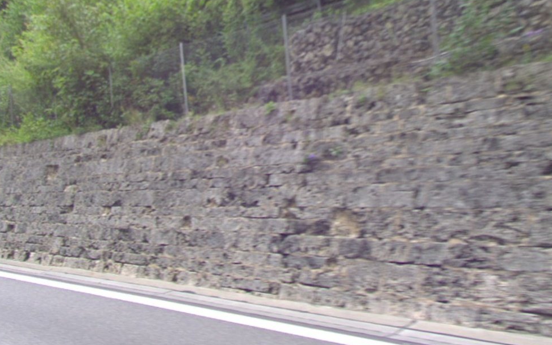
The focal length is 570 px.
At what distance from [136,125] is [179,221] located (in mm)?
2740

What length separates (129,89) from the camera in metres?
12.8

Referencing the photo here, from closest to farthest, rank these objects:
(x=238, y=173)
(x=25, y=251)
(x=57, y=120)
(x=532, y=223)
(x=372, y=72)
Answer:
(x=532, y=223)
(x=372, y=72)
(x=238, y=173)
(x=25, y=251)
(x=57, y=120)

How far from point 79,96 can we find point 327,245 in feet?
25.7

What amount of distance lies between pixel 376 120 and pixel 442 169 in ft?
3.91

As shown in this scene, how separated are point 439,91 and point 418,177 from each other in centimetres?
105

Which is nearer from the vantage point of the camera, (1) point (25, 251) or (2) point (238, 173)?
(2) point (238, 173)

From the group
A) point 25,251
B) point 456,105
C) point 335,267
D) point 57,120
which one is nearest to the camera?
point 456,105

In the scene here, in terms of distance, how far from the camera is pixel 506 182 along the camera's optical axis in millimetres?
6018

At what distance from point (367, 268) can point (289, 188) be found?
181 centimetres

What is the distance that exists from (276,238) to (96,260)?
4513 millimetres

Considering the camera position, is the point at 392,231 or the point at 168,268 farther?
the point at 168,268

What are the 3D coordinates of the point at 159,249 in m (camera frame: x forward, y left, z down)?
(9.58, 1.97, 1.27)

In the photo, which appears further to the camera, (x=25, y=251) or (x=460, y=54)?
(x=25, y=251)

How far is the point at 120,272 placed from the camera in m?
10.1

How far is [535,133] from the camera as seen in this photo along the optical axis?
19.4 feet

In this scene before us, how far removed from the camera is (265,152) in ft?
28.1

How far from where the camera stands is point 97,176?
38.2ft

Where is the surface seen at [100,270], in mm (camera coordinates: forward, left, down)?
(10531, 3247, 1780)

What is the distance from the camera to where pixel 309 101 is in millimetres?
8246

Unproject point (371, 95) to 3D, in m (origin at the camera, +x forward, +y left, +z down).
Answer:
(7.51, -1.27, -0.99)

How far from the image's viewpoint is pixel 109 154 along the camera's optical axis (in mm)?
11539

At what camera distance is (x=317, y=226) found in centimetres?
748
